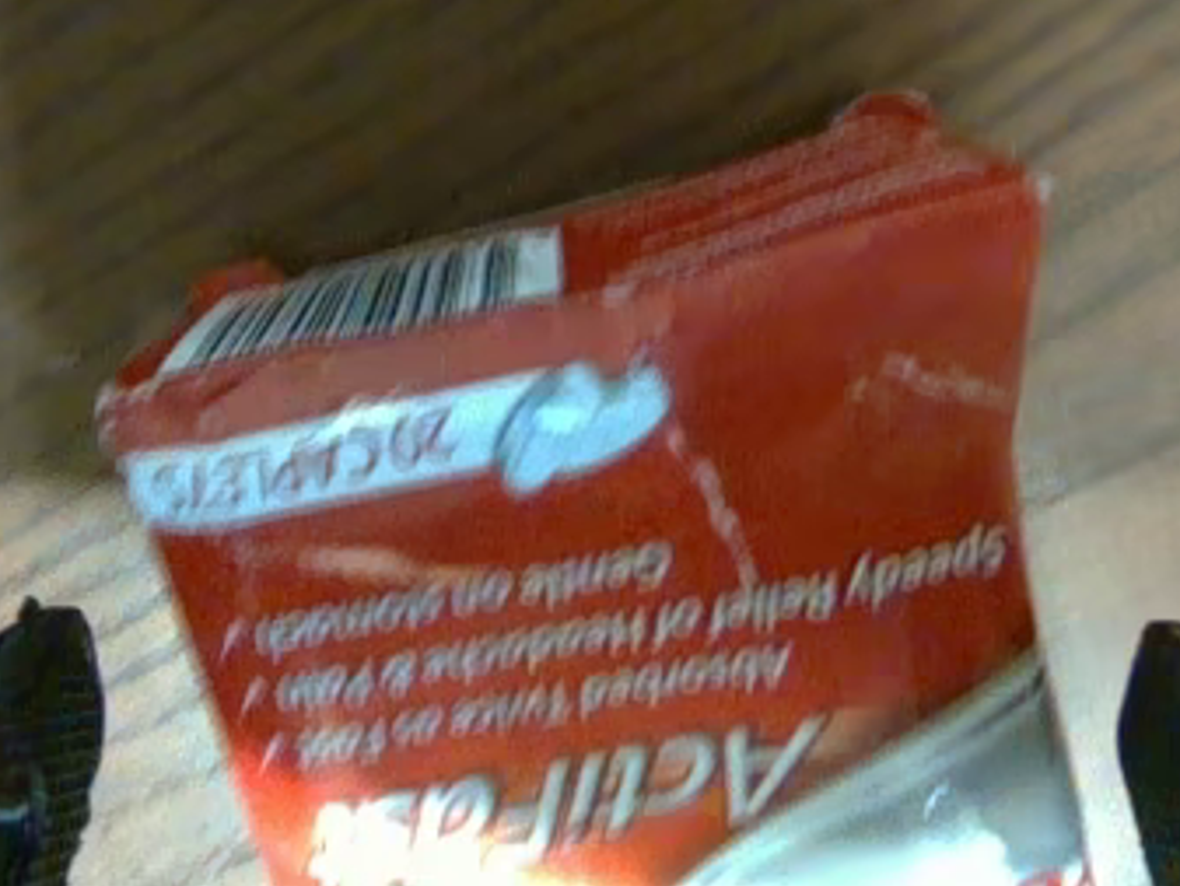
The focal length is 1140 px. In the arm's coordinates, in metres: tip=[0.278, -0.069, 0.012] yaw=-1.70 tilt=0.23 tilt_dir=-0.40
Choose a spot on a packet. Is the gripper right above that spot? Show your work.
Packet: at (568, 474)
Going straight down, the gripper lands at: (606, 709)
Error right in the picture ≈ -0.003 m
Error up in the picture ≈ 0.026 m
Picture right, in the arm's axes = (cos(yaw), sin(yaw)) = (cos(-1.70), sin(-1.70)) = (-0.129, -0.992)
Picture up, in the arm's axes = (-sin(yaw), cos(yaw)) = (0.992, -0.129)
Move = error right * picture right + error up * picture up = -0.003 * (-0.129, -0.992) + 0.026 * (0.992, -0.129) = (0.026, 0.000) m
Goal = tip + move = (0.278, -0.069) + (0.026, 0.000) = (0.304, -0.069) m
Distance to move = sqrt(0.026^2 + 0.000^2) = 0.026 m
Lined up (within 0.02 m)? 0.026 >= 0.02, so no
